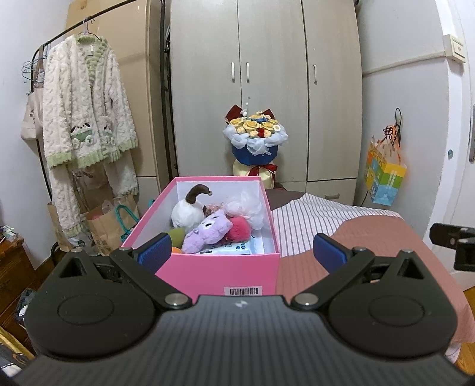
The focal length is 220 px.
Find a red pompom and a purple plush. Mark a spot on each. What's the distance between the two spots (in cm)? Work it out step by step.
Red pompom: at (240, 232), depth: about 40.3 cm
Purple plush: at (213, 228), depth: about 37.4 cm
Difference in the image plane: about 4.7 cm
Depth difference = 40.3 - 37.4 = 2.9 cm
Straight-line distance = sqrt(difference in the image plane^2 + depth difference^2) = sqrt(4.7^2 + 2.9^2) = 5.5 cm
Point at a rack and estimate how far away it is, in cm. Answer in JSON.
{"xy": [162, 39], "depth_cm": 108.9}
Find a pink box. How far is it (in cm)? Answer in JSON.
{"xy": [196, 275], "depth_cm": 25.6}
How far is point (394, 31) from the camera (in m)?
0.655
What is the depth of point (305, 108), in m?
1.079
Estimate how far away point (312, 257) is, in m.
0.396
